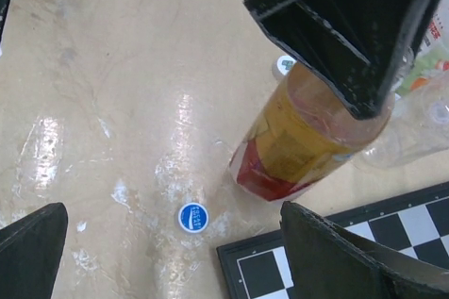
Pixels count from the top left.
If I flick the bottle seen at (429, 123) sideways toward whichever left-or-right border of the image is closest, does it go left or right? right
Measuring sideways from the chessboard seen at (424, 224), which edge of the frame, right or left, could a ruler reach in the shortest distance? right
